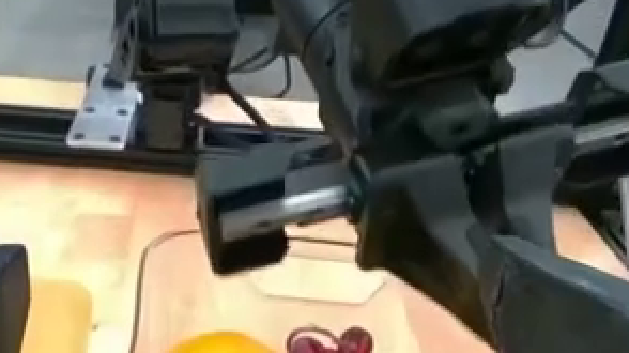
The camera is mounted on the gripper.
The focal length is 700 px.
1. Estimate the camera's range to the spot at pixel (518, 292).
10.3cm
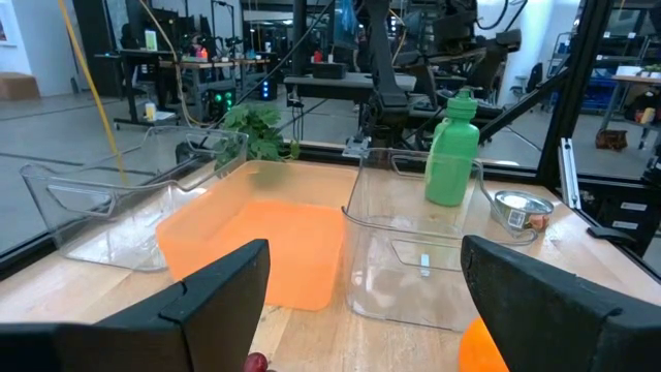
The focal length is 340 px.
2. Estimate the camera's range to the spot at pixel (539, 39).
329.8cm
